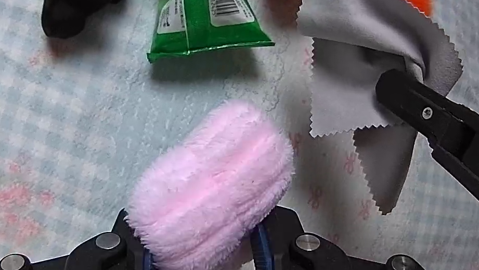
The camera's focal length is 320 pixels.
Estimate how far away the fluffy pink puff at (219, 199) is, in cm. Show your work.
Physical size ≈ 3.3 cm
Edges: (168, 150), (251, 230)
Size in pixels = √((251 − 168)² + (230 − 150)²) = 115 px
Depth = focal length × physical size ÷ size in pixels = 320 × 3.3 ÷ 115 = 9.2 cm
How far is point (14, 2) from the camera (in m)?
0.191
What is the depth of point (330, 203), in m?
0.212
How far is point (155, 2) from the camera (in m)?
0.211
